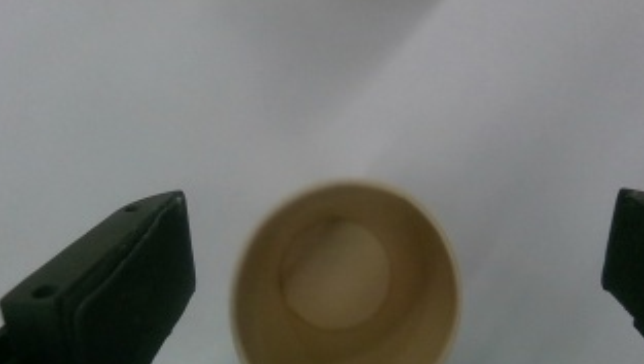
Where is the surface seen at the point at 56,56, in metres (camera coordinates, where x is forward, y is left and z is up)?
(0.230, 0.131, 0.062)

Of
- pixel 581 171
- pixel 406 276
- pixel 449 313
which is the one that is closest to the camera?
pixel 449 313

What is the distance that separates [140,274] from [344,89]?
172 millimetres

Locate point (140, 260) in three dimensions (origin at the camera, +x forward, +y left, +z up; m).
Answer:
(0.075, 0.029, -0.013)

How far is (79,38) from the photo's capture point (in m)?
0.23

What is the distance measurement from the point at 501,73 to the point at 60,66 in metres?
0.23

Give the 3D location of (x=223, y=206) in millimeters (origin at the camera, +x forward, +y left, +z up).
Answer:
(223, 48, -12)

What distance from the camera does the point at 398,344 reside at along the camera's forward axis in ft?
0.57

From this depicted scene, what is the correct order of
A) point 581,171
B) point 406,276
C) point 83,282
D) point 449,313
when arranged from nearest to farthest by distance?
point 83,282 < point 449,313 < point 406,276 < point 581,171

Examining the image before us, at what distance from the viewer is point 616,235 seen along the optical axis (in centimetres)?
8.5

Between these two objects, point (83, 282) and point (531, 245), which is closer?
point (83, 282)

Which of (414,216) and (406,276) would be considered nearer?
(414,216)

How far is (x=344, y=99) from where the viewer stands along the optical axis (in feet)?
0.75

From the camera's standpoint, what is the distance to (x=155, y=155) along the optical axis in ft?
0.74

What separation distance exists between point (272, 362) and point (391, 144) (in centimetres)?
12.2

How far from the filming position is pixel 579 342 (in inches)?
8.61

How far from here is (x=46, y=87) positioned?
0.748 feet

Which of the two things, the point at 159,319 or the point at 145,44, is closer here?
the point at 159,319

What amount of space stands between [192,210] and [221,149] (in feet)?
0.11

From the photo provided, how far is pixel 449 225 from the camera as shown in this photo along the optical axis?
8.80 inches

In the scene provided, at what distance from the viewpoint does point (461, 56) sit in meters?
0.23

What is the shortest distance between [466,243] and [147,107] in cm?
17.4
